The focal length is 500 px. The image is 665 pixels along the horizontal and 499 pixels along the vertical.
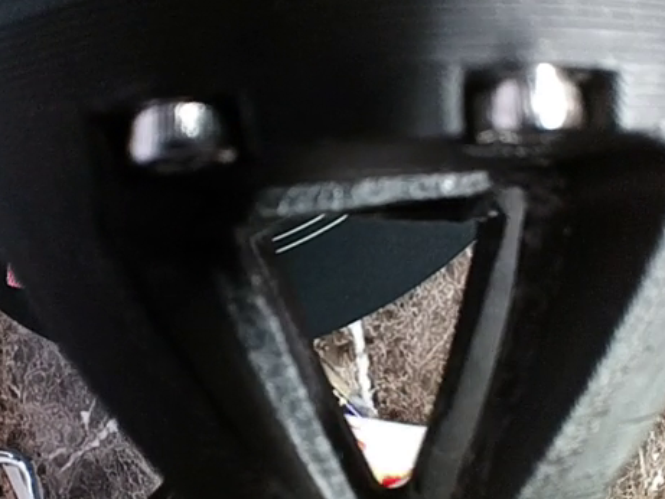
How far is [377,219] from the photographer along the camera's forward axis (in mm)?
227

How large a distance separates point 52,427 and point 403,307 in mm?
219

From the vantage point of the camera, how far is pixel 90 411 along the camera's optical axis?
25.0cm

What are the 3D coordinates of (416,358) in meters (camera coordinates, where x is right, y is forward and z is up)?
(0.039, 0.228, -0.052)

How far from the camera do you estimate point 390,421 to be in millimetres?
228

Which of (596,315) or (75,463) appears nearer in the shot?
(596,315)

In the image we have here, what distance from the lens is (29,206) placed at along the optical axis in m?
0.029

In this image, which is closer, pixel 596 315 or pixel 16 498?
pixel 596 315

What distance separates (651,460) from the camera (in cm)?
21.3

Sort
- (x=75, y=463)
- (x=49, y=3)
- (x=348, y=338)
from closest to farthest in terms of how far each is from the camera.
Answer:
(x=49, y=3)
(x=348, y=338)
(x=75, y=463)

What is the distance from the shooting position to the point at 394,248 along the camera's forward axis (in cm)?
22.6

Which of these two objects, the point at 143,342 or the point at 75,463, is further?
the point at 75,463

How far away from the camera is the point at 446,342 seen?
226mm

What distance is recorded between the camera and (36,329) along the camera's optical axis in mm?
251

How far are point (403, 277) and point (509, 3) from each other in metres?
0.203

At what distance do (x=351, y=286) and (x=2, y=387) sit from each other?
0.760ft

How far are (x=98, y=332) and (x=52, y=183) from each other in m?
0.011

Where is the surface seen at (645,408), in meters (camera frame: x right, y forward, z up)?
(0.025, 0.033, -0.013)

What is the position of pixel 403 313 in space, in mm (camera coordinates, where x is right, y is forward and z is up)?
(33, 228, -30)

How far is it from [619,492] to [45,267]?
28.7 cm

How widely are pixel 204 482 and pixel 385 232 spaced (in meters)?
0.193

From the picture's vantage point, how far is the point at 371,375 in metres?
0.231

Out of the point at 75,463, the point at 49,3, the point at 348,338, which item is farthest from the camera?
the point at 75,463
